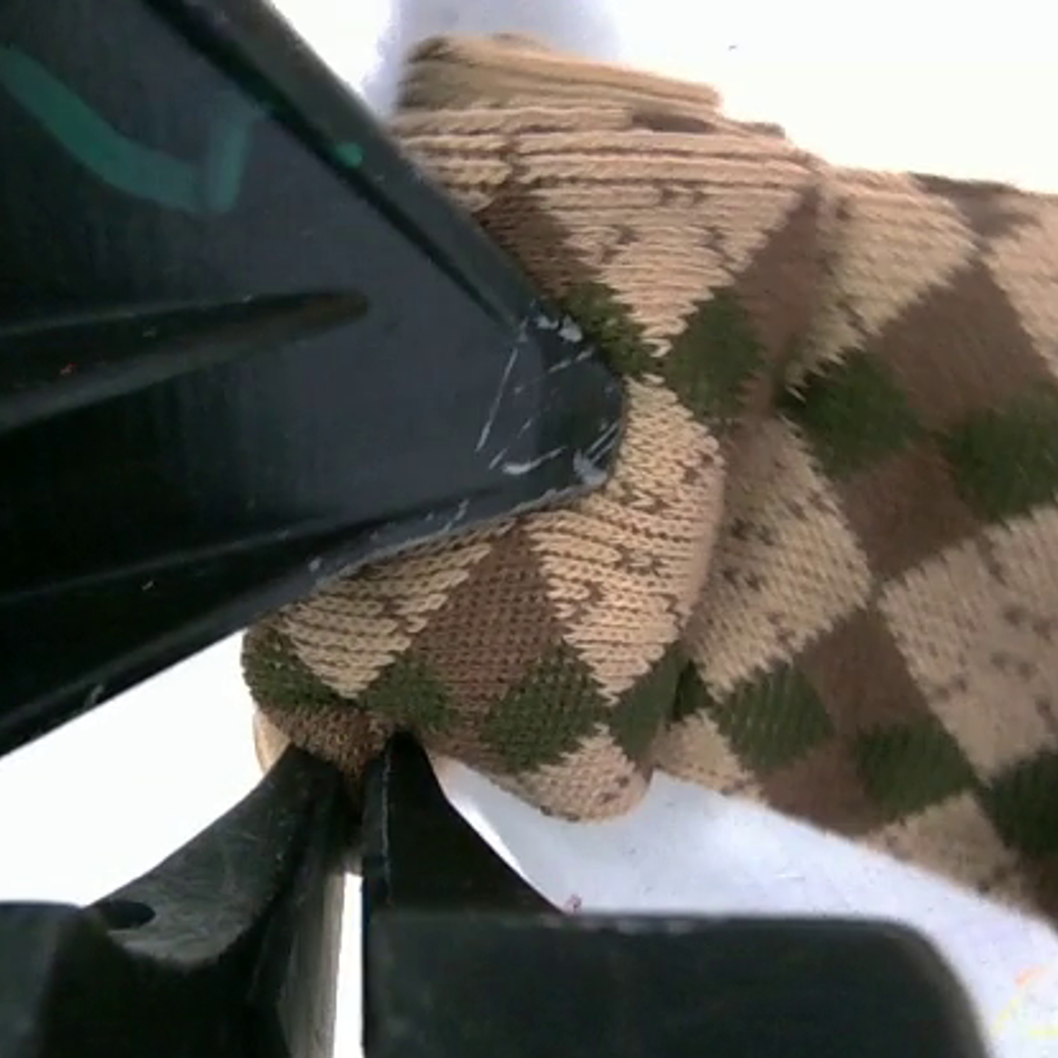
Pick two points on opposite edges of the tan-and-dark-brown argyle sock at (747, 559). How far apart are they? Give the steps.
Physical span ≈ 7.1 cm
Edges: (690, 779), (848, 172)
Span in pixels = √((848 − 690)² + (779 − 172)²) = 627 px
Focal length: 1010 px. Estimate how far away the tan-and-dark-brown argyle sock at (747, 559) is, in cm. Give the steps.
Depth = focal length × physical span ÷ span in pixels = 1010 × 7.1 ÷ 627 = 11.4 cm
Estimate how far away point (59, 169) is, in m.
0.06
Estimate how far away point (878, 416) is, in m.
0.10
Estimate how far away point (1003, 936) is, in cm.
13.0
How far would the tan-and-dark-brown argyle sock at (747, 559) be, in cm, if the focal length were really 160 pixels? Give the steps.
Depth = focal length × physical span ÷ span in pixels = 160 × 7.1 ÷ 627 = 1.8 cm
